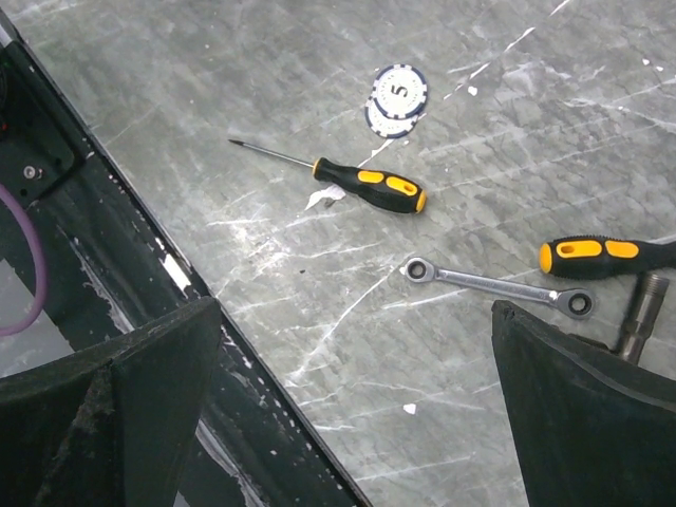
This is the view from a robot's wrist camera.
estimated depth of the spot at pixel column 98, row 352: 10 centimeters
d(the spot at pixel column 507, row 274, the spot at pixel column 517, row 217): 4 centimeters
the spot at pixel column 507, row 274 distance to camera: 33 centimeters
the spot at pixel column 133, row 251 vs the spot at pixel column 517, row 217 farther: the spot at pixel column 133, row 251
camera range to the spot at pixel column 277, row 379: 37 centimeters
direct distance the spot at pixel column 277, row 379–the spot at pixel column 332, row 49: 26 centimeters
